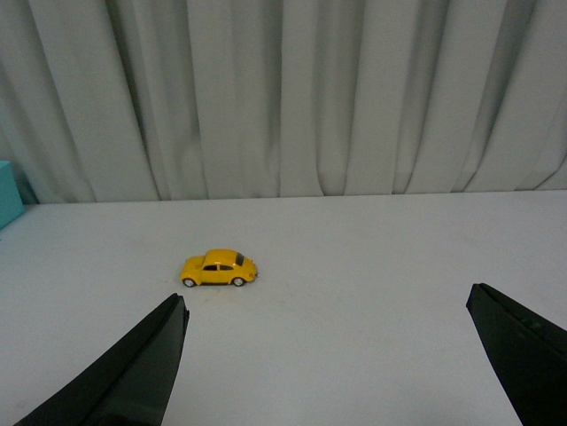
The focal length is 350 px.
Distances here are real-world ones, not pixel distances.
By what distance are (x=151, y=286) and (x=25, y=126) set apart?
36.5cm

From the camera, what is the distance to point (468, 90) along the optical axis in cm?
56.2

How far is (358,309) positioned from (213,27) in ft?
1.433

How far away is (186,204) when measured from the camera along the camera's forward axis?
705mm

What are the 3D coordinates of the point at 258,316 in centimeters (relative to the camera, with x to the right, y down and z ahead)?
(-3.2, 12.3, 43.9)

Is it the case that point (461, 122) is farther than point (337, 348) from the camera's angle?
Yes

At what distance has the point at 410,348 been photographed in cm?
39.3

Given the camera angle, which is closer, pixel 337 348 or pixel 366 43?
pixel 337 348

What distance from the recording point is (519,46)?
1.795 feet

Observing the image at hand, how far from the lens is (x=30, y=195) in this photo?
27.27 inches

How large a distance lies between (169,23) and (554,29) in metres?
0.564

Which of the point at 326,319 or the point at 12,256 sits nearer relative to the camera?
the point at 326,319

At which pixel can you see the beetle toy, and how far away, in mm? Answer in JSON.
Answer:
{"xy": [219, 268], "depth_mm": 455}

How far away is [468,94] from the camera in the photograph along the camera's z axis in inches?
22.24

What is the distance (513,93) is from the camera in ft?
1.841

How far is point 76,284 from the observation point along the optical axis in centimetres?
49.9

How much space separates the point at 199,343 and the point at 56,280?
0.262m

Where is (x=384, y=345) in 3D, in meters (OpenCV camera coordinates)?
(0.113, 0.145, 0.397)
